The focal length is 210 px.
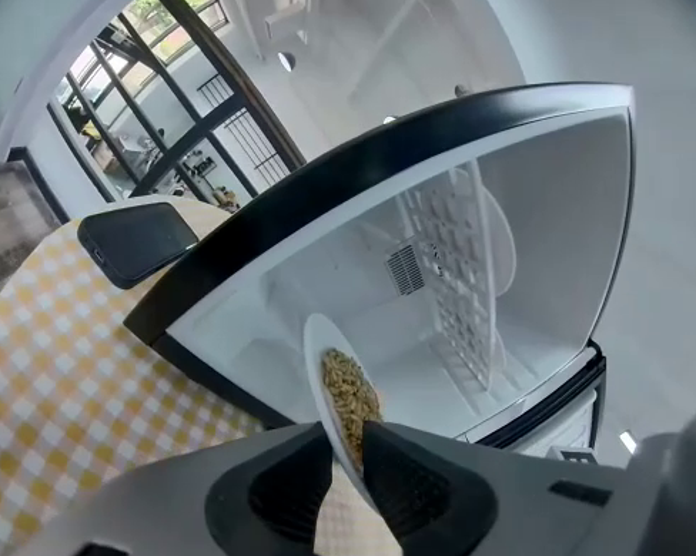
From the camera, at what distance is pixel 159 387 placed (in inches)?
4.58

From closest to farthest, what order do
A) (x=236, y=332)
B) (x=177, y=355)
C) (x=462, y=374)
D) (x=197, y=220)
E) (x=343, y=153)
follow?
(x=343, y=153) < (x=177, y=355) < (x=236, y=332) < (x=197, y=220) < (x=462, y=374)

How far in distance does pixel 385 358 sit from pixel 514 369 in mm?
248

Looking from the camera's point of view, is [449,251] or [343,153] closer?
[343,153]

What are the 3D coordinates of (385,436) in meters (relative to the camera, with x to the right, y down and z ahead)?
(0.016, 0.066, 0.074)

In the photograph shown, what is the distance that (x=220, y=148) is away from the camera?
70.7 cm

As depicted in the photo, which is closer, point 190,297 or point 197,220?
point 190,297

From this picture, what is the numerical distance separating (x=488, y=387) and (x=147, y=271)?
1.563ft

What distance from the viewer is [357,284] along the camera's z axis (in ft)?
1.139

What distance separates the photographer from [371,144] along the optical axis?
8.4cm

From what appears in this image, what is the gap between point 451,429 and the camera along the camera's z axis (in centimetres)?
27.4

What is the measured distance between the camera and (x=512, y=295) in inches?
15.52

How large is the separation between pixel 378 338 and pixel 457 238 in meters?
0.256

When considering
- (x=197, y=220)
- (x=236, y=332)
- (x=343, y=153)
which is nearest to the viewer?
(x=343, y=153)

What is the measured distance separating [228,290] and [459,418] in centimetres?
37.6

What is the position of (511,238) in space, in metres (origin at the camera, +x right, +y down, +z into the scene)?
(0.130, -0.035, 0.151)

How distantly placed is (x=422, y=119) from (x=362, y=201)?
0.046 meters

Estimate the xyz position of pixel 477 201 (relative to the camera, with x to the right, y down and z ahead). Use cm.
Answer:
(9.6, -6.0, 14.9)

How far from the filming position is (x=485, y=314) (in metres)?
0.213

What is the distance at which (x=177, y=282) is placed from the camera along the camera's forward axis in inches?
3.52

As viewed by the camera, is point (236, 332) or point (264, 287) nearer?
point (236, 332)

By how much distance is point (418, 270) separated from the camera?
361 mm

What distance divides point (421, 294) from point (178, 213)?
410 mm
